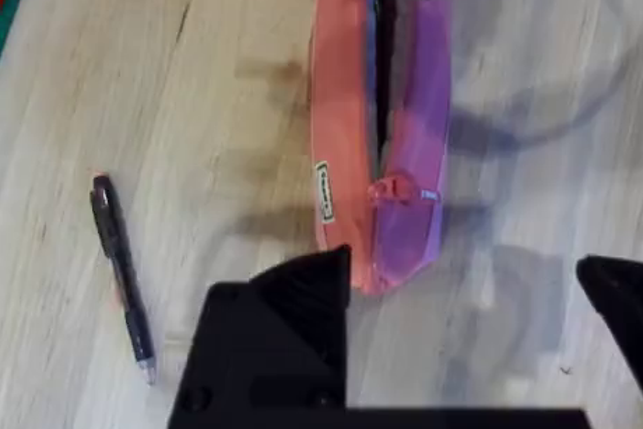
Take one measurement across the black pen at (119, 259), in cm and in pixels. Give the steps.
Physical span ≈ 14.5 cm
Edge pixels: (96, 175), (153, 382)
Span in pixels = √((153 - 96)² + (382 - 175)²) = 215 px
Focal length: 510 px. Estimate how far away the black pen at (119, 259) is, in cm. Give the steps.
Depth = focal length · physical span / span in pixels = 510 · 14.5 / 215 = 34.4 cm
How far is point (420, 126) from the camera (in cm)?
27.2
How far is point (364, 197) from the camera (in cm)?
25.9
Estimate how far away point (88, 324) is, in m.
0.346
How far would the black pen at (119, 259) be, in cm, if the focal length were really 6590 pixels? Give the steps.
Depth = focal length · physical span / span in pixels = 6590 · 14.5 / 215 = 444.4 cm
